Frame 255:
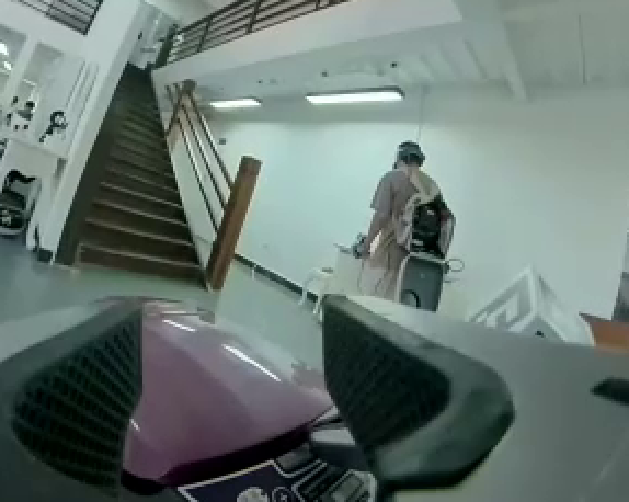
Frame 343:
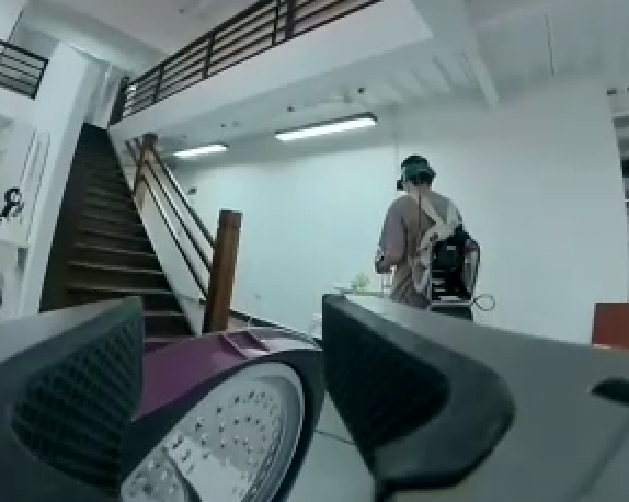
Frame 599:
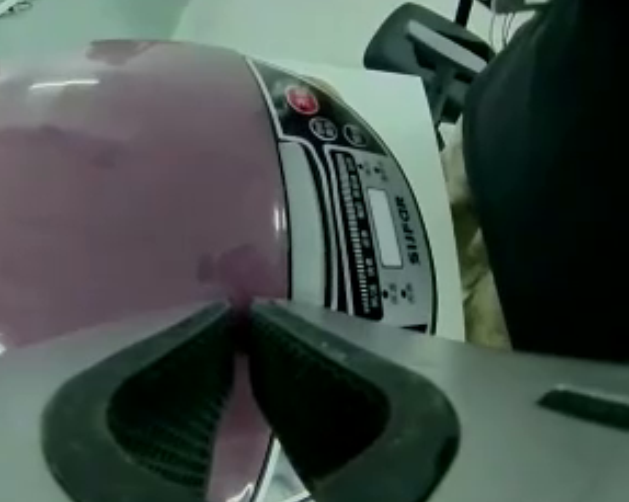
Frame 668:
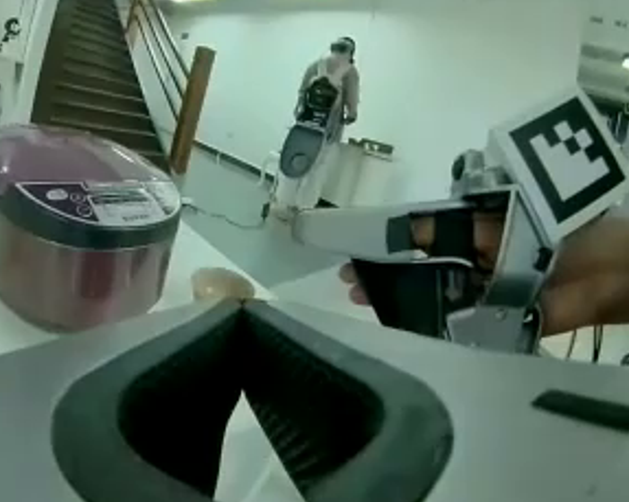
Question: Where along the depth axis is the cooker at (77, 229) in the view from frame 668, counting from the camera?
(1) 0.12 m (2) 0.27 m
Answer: 2

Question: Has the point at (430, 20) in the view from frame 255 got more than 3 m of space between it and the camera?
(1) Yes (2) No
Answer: 2

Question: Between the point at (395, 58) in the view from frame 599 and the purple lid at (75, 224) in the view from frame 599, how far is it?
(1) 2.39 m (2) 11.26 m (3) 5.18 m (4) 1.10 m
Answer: 4

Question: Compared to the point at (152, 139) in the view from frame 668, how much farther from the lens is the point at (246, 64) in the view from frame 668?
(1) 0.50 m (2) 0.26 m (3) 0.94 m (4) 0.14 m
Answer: 3

